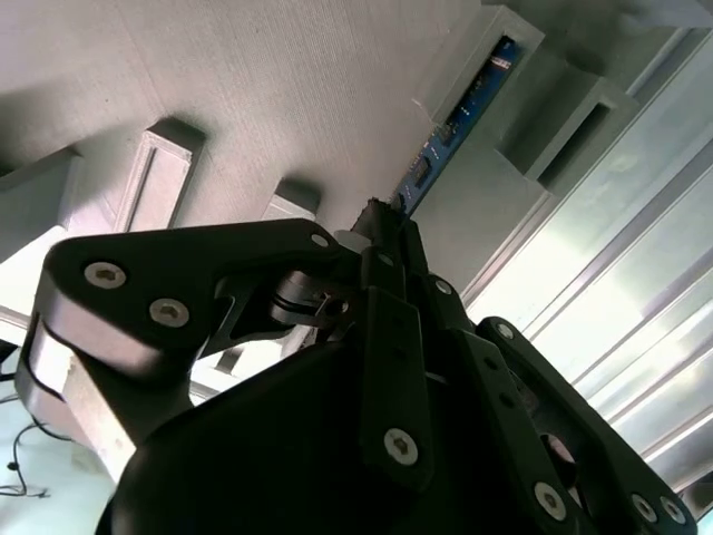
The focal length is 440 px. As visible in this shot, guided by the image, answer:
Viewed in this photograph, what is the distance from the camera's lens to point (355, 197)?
170mm

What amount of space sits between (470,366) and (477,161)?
9.4 centimetres

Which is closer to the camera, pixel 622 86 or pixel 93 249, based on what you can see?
pixel 93 249

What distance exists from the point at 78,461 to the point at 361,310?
1.773m

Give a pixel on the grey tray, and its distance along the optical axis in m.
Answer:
(280, 89), 0.150 m

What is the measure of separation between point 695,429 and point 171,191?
29.5 centimetres

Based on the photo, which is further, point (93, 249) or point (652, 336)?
point (652, 336)

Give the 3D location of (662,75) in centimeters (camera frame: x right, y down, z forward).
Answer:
(10.7, -6.6, 15.1)

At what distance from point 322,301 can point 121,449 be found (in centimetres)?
5.8

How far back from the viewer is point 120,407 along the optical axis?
68mm

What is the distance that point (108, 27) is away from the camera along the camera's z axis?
140 mm

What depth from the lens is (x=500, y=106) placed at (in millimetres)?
152

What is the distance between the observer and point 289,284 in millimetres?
110

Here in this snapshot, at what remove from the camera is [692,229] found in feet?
0.598

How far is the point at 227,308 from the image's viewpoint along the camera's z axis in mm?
98

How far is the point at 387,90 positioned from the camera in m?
0.150

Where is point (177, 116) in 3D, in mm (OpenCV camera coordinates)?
(-63, -52, 155)

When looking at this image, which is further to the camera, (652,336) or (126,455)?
(652,336)
